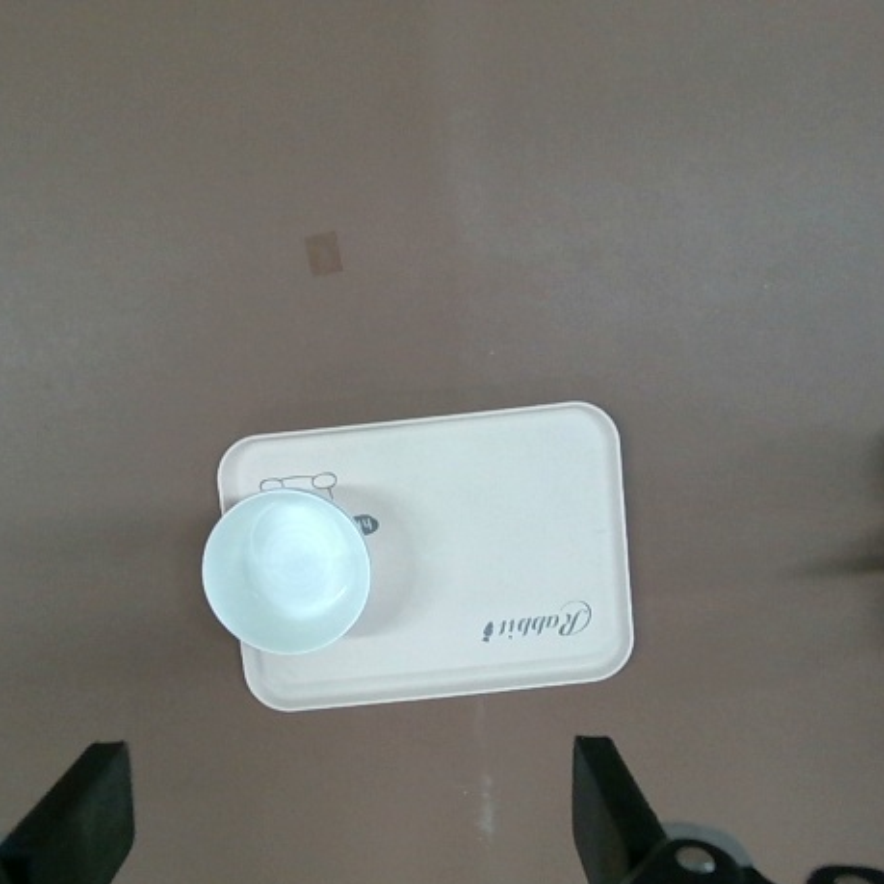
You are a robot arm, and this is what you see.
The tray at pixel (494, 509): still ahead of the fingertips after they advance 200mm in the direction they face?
Yes.

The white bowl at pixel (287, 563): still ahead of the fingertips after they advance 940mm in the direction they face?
No.

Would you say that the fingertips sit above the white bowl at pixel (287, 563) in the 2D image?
No.

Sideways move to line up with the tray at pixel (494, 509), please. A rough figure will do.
Right: 3in.

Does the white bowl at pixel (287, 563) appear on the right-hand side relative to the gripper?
No.

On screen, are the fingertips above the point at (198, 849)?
Yes.

